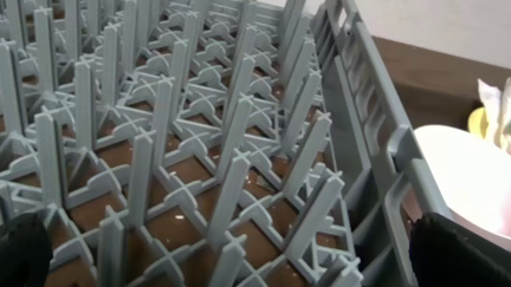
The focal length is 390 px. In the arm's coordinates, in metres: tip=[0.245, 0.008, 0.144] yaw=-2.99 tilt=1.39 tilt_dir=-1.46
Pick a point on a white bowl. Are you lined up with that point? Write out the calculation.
White bowl: pixel (489, 187)
Going straight down, the gripper lands: below the image
Offset right in the image ≈ 0.268 m
Offset up in the image ≈ 0.170 m
Image right, in the arm's axes = (cos(yaw), sin(yaw)) = (cos(-2.99), sin(-2.99)) = (-0.989, -0.151)
Image up, in the arm's axes = (-sin(yaw), cos(yaw)) = (0.151, -0.989)
Move = offset right × image right + offset up × image up = 0.268 × (-0.989, -0.151) + 0.170 × (0.151, -0.989) = (-0.239, -0.209) m
New position = tip + move = (0.245, 0.008) + (-0.239, -0.209) = (0.006, -0.201) m
Length of the move = √((-0.239)² + (-0.209)²) = 0.317 m
Lined up (within 0.02 m)? 0.317 ≥ 0.02, so no
